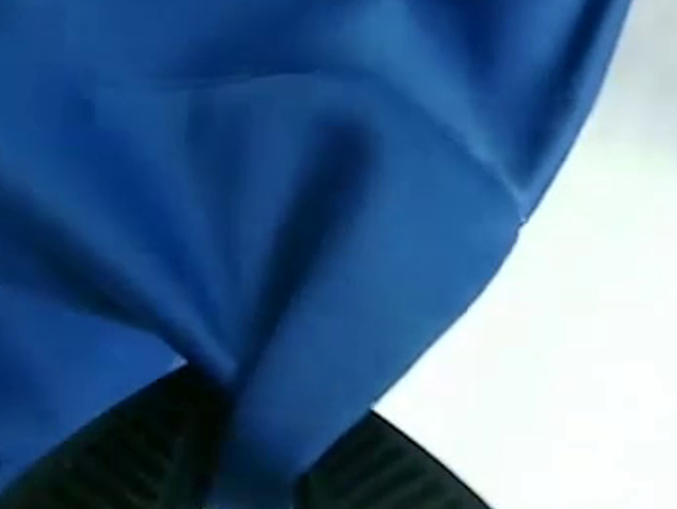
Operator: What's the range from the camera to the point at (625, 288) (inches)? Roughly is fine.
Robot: 8 in, roughly.
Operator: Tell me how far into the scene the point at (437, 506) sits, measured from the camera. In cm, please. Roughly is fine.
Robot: I'd estimate 10 cm.
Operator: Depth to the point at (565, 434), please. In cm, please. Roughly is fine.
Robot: 20 cm.
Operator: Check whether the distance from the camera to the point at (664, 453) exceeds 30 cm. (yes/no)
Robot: No.
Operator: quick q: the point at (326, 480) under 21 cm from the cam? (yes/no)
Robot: Yes.
